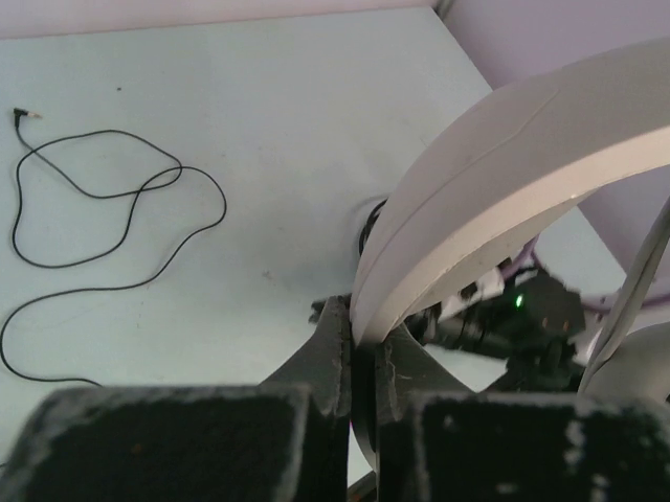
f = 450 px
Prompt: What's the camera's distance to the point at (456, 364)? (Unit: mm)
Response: 605

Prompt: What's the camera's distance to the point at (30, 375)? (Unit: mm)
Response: 468

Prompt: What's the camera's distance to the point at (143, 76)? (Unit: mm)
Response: 662

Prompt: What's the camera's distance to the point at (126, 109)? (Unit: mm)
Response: 631

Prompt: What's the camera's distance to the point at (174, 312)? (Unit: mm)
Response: 533

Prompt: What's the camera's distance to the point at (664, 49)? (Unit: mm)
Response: 80

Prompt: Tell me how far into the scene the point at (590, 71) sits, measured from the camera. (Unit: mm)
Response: 85

